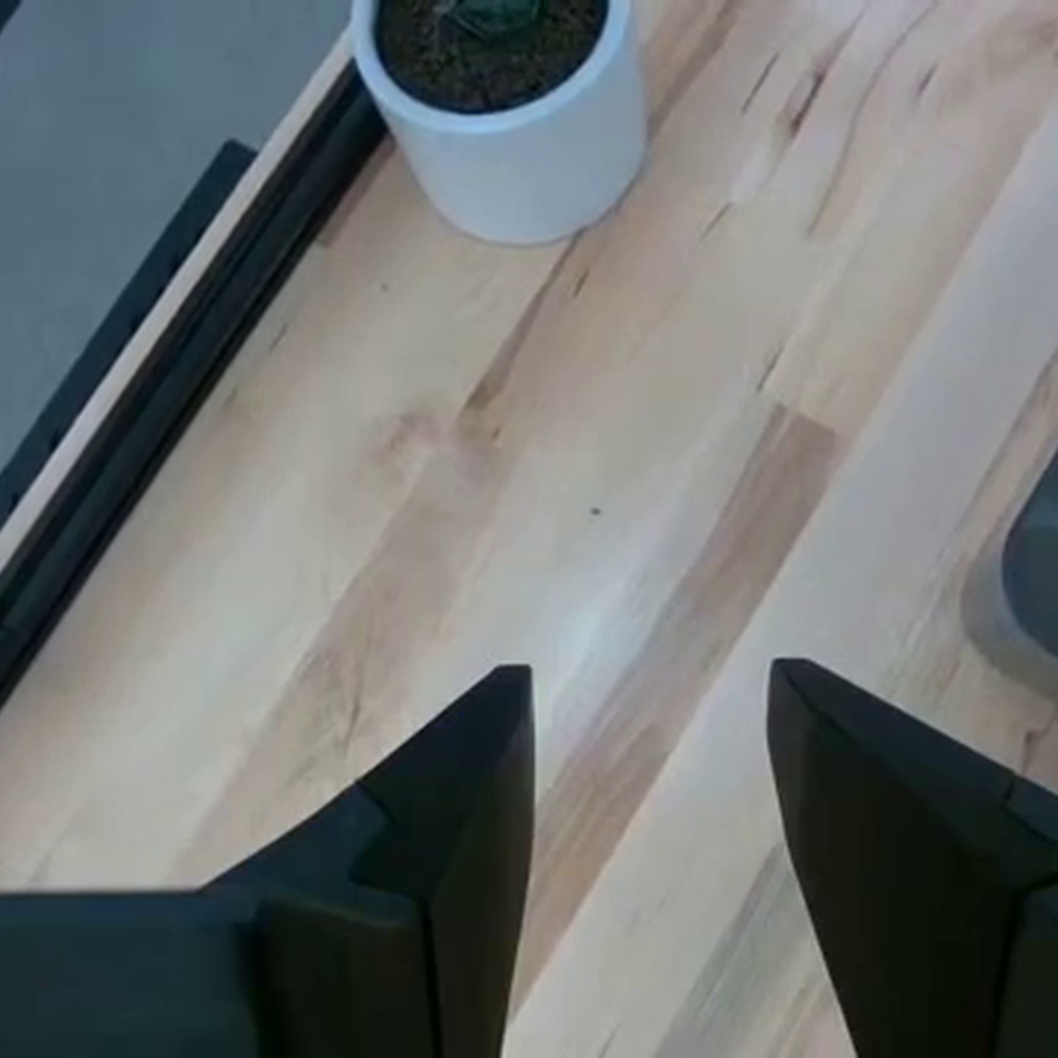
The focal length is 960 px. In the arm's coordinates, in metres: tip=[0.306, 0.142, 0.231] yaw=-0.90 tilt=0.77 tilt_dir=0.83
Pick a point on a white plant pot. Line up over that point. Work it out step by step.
White plant pot: pixel (492, 107)
Going straight down, the gripper lands at: (699, 865)
Error right in the picture ≈ -0.050 m
Error up in the picture ≈ 0.228 m
Picture right, in the arm's axes = (cos(yaw), sin(yaw)) = (cos(-0.90), sin(-0.90)) = (0.622, -0.783)
Picture up, in the arm's axes = (-sin(yaw), cos(yaw)) = (0.783, 0.622)
Move = error right · picture right + error up · picture up = -0.050 · (0.622, -0.783) + 0.228 · (0.783, 0.622) = (0.147, 0.181) m
Target = tip + move = (0.306, 0.142) + (0.147, 0.181) = (0.453, 0.323) m
Length of the move = √(0.147² + 0.181²) = 0.233 m
Lined up already (within 0.02 m)? 0.233 ≥ 0.02, so no
